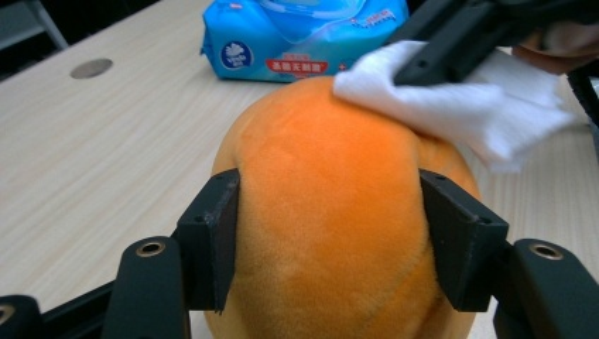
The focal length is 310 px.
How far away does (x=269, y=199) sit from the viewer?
82 mm

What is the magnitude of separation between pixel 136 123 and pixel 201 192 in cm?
25.8

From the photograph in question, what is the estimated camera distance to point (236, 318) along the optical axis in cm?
8.1

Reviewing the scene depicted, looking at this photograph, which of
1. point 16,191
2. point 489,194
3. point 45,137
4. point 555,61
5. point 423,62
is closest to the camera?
point 423,62

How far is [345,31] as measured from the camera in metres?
0.272

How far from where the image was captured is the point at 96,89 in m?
0.343

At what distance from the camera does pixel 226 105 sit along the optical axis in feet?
0.999

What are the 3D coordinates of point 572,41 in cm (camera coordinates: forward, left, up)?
(12.4, -11.1, 5.2)

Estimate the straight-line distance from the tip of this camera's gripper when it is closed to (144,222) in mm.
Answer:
160

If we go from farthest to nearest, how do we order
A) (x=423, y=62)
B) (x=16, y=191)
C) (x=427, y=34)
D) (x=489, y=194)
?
(x=16, y=191)
(x=489, y=194)
(x=427, y=34)
(x=423, y=62)

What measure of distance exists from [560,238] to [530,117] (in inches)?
4.58

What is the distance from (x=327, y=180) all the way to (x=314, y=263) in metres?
0.021

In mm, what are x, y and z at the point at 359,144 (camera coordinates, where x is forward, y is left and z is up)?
(84, -16, 7)

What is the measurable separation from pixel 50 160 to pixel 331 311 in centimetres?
30.2

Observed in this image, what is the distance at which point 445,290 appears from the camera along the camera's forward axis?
0.254 feet

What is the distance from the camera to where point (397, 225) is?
7.9 centimetres

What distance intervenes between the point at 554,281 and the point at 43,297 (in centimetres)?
24.7

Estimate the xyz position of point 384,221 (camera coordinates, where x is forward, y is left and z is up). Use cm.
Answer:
(7.9, -2.2, -1.3)

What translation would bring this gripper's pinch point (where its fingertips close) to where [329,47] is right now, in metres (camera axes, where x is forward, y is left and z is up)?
(0.165, -0.018, 0.119)

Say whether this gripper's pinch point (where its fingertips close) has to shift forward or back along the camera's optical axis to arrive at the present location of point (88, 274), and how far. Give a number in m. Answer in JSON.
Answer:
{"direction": "forward", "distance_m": 0.079}

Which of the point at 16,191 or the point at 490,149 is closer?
the point at 490,149

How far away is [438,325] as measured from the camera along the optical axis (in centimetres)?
8.0

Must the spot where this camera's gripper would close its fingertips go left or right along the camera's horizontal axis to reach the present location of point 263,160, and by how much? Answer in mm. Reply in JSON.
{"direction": "left", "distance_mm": 20}

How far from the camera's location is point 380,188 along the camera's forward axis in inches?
3.19

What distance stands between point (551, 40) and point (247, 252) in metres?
0.146

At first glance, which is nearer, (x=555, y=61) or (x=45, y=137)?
(x=555, y=61)

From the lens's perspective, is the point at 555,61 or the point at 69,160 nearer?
the point at 555,61
